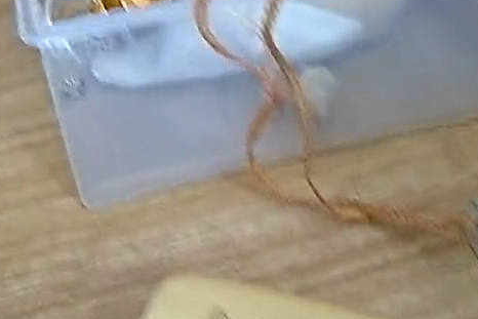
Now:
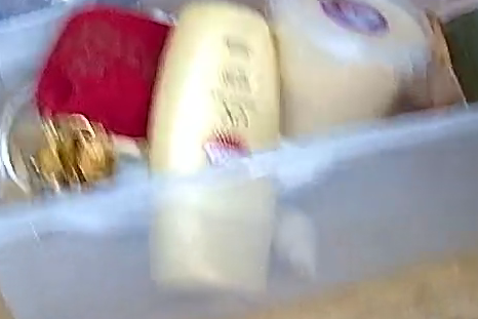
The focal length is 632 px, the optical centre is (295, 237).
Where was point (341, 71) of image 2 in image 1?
out of view
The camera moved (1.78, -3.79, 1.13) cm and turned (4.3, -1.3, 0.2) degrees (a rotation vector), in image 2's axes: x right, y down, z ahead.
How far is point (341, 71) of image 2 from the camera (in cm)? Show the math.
Match in image 1: out of view, so can't triangulate
Depth by eye ≈ 21.9 cm
